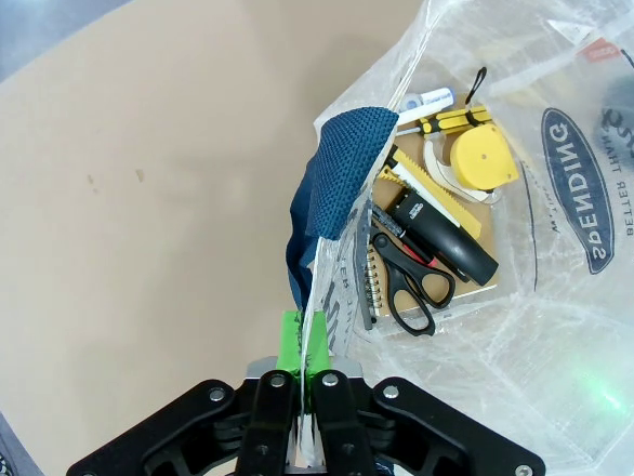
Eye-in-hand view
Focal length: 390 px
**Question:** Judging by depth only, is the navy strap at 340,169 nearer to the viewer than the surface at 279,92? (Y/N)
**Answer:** Y

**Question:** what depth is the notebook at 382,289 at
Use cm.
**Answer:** Around 37.6 cm.

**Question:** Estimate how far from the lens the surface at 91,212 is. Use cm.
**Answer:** Looks like 35.5 cm.

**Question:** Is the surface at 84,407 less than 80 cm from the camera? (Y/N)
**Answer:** Y

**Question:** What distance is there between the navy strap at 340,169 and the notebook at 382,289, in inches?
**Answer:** I get 10.6 in.

